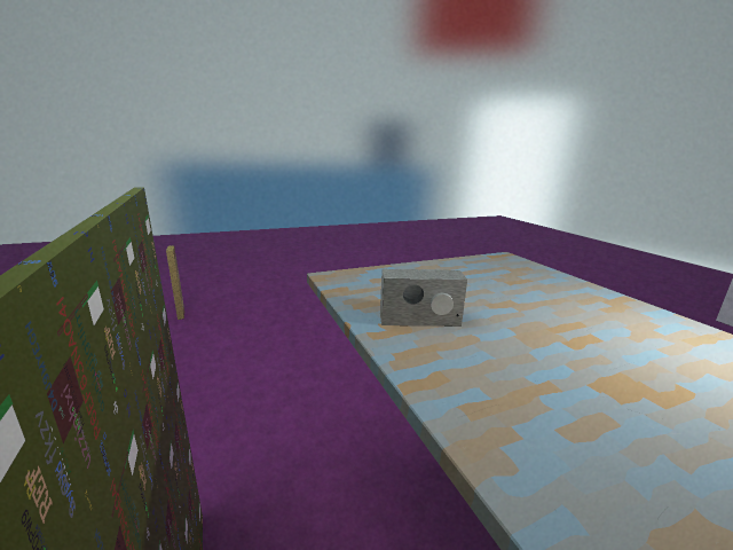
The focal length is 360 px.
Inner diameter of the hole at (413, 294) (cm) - 4 centimetres
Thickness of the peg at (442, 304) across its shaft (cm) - 4 centimetres
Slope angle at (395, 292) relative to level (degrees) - 90 degrees
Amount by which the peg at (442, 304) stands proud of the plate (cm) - 1 centimetre
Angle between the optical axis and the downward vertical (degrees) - 70 degrees
